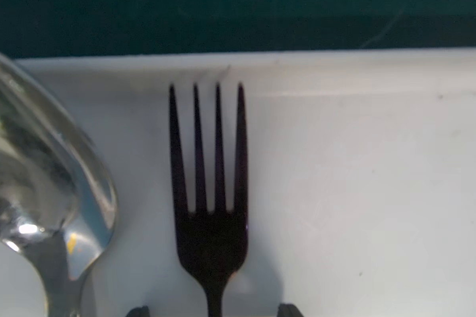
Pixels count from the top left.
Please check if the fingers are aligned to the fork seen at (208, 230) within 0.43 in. No.
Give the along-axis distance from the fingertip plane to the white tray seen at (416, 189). 0.4 in.
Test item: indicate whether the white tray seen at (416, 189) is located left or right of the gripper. Right.
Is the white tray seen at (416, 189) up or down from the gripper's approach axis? Up.
